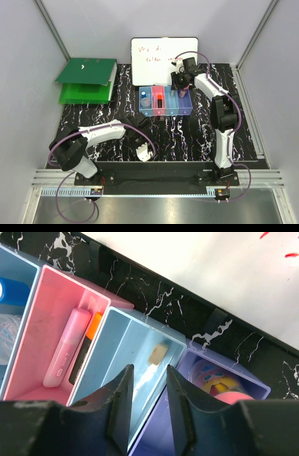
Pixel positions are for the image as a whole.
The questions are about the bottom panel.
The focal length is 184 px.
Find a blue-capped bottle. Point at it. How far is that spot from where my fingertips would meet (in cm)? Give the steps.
Where the fingertips would meet: at (149, 369), depth ≈ 14.9 cm
Blue-capped bottle: at (9, 290), depth ≈ 18.8 cm
Forward = object depth − fingertip depth = 18.8 − 14.9 = 3.9 cm
Right of the fingertips ≈ -14.6 cm
Down from the fingertips ≈ -7.7 cm
Distance = √(forward² + right² + down²) = √(3.9² + (-14.6)² + (-7.7)²) = 17.0 cm
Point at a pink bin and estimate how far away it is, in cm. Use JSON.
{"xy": [34, 330], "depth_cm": 19.2}
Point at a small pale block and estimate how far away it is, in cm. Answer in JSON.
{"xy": [158, 353], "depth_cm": 16.9}
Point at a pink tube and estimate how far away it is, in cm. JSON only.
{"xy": [66, 348], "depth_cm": 23.4}
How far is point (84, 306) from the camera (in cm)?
23.5
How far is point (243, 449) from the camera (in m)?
0.035
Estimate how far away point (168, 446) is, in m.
0.242
